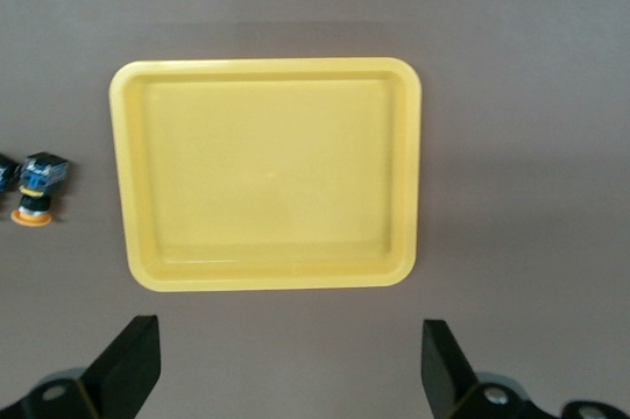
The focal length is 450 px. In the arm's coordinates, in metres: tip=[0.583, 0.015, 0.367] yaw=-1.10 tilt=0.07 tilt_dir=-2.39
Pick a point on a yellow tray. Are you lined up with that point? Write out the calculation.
Yellow tray: pixel (269, 171)
Going straight down, the gripper lands at: (307, 159)
Error right in the image ~ -0.045 m
Error up in the image ~ -0.013 m
Image right, in the arm's axes = (cos(yaw), sin(yaw)) = (cos(-1.10), sin(-1.10)) = (0.454, -0.891)
Image up, in the arm's axes = (-sin(yaw), cos(yaw)) = (0.891, 0.454)
Move = error right * image right + error up * image up = -0.045 * (0.454, -0.891) + (-0.013) * (0.891, 0.454) = (-0.032, 0.034) m
Goal = tip + move = (0.583, 0.015) + (-0.032, 0.034) = (0.551, 0.049) m
Length of the move = sqrt((-0.032)**2 + 0.034**2) = 0.047 m
Lined up (within 0.02 m)? 0.047 >= 0.02, so no
